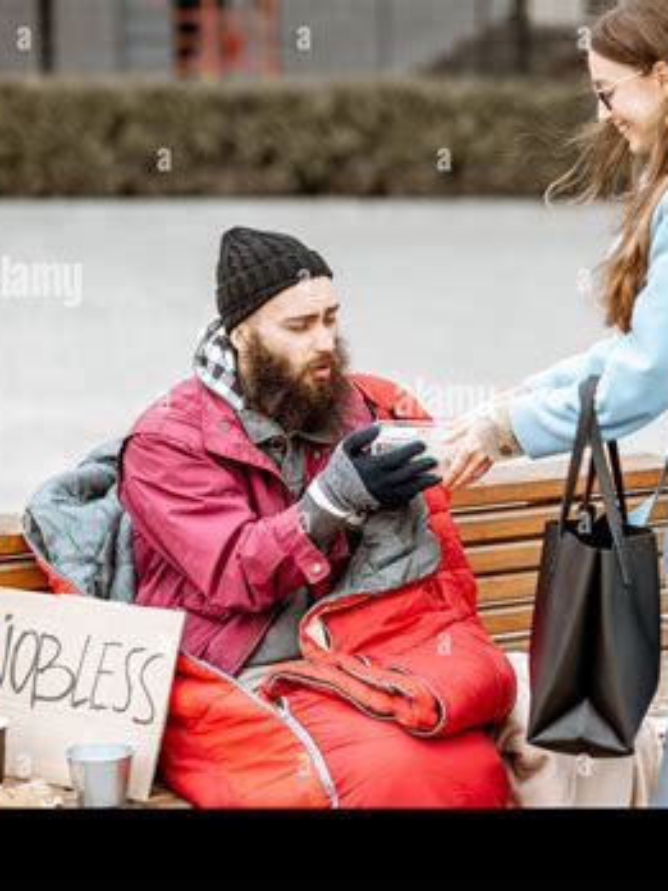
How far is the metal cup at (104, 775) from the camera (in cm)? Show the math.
Edge pixels: (66, 757), (133, 757)
Real size ≈ 12.4 cm
Size in the image = 133 − 66 = 67 px
Focal length ≈ 2180 px
Distance from the camera = focal length × real size ÷ size in the image = 2180 × 12.4 ÷ 67 = 403.5 cm
